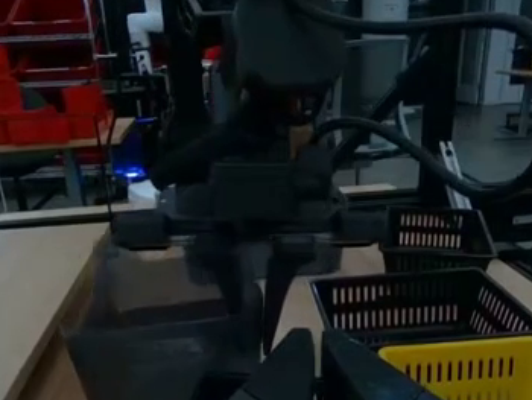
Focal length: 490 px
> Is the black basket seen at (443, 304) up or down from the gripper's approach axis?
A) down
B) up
A
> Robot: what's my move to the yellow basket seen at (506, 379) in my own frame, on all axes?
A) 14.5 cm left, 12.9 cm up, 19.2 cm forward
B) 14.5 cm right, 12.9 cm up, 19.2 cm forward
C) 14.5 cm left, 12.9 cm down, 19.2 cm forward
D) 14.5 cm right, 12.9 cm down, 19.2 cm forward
D
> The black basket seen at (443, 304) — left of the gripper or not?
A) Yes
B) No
B
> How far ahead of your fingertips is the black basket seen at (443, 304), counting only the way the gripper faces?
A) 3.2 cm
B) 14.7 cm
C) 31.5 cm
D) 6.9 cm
C
